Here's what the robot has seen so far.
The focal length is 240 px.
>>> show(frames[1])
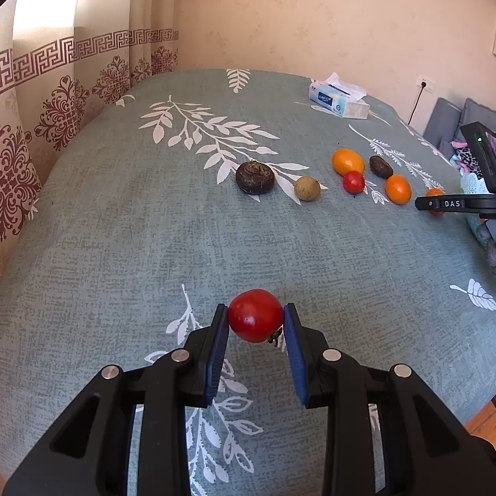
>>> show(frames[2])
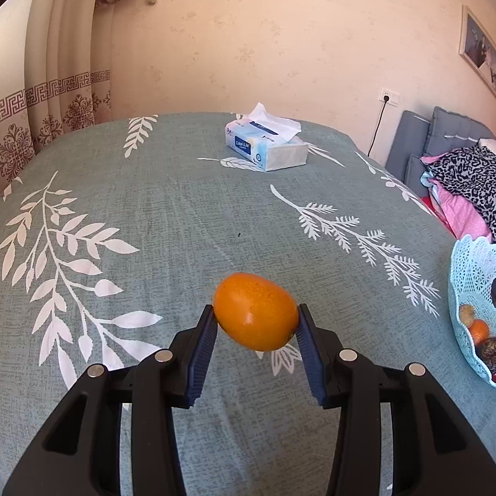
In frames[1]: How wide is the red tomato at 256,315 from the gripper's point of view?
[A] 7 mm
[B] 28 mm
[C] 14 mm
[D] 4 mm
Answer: B
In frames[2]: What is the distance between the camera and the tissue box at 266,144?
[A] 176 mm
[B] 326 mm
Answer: B
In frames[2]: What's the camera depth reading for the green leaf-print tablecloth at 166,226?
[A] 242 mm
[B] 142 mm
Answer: A
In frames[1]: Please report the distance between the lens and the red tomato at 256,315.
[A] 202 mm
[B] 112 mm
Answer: B
